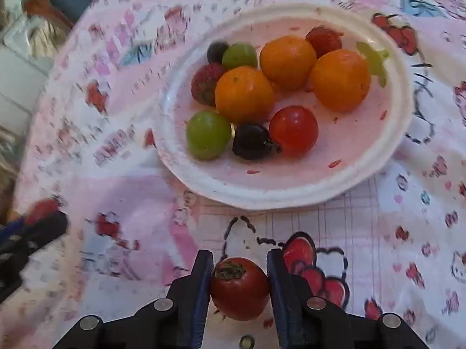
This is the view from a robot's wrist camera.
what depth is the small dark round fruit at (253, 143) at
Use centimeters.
16.2 centimeters
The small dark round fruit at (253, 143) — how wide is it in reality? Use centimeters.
2.6 centimeters
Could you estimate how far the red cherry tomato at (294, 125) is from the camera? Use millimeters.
147 millimeters
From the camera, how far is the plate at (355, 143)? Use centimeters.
14.7 centimeters
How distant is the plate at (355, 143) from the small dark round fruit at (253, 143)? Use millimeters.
67 millimeters
